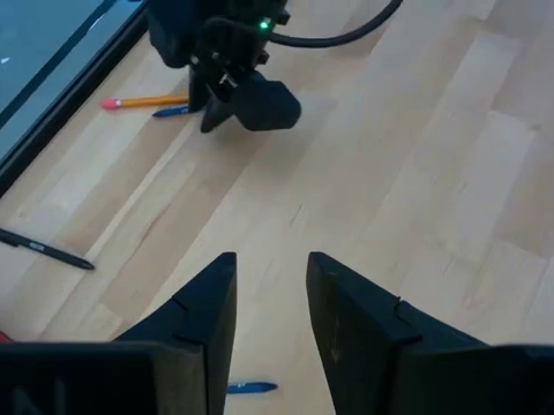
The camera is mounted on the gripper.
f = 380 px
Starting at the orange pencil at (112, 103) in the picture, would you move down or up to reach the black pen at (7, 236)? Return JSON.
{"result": "down"}
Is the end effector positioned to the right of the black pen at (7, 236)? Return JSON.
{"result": true}
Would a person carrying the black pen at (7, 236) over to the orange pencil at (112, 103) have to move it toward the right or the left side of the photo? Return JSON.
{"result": "right"}
